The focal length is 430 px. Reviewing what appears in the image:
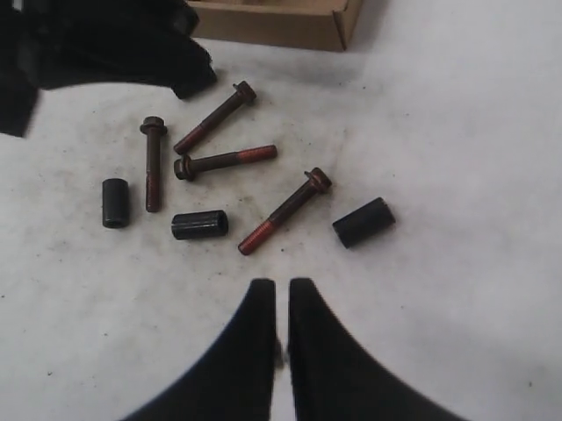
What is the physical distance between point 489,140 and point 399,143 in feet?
0.175

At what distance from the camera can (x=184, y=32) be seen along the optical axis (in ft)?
0.777

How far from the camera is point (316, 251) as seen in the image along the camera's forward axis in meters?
0.272

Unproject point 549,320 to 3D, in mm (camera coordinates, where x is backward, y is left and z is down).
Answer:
(-223, -138, 67)

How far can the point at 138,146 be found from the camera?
13.61 inches

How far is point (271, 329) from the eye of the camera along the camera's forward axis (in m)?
0.093

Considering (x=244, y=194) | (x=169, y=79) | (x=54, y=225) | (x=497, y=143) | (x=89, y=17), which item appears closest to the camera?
(x=89, y=17)

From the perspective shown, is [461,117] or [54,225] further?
[54,225]

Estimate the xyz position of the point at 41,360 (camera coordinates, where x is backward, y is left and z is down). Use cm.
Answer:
(-30.2, 16.7, 11.9)

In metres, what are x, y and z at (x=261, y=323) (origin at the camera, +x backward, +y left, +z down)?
(-0.090, 0.004, 0.028)

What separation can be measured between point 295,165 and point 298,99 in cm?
5.3

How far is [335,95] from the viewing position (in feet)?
1.016

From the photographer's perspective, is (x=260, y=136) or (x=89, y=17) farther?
(x=260, y=136)

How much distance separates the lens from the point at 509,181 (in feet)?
0.833

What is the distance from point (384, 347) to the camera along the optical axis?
0.241 m

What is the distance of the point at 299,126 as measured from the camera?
309 millimetres

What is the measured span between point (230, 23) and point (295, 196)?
150mm

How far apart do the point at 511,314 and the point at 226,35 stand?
0.922 feet

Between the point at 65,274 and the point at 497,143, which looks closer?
the point at 497,143

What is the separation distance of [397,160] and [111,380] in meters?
0.234

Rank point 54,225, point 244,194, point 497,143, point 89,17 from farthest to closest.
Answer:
point 54,225 → point 244,194 → point 497,143 → point 89,17

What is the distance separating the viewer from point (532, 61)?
0.276 m

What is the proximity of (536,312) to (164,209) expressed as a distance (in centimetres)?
24.2
